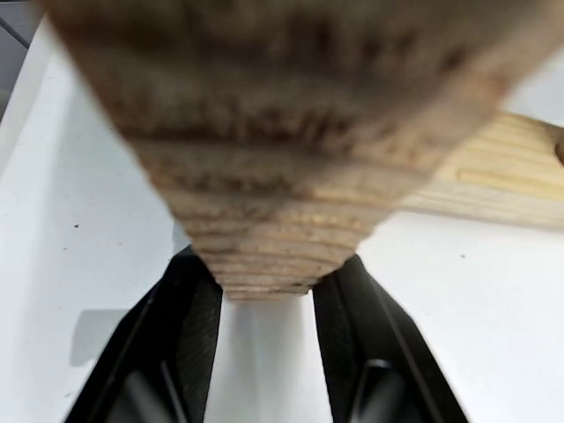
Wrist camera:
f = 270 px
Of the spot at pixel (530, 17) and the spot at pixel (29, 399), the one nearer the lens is the spot at pixel (530, 17).
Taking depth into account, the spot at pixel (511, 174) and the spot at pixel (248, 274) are 10.9 cm apart.
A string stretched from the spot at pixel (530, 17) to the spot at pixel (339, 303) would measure 5.4 cm.
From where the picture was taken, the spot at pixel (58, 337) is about 9.1 cm away.
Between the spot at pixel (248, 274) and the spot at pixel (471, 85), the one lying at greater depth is the spot at pixel (248, 274).
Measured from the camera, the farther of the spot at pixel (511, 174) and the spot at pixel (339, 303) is the spot at pixel (511, 174).
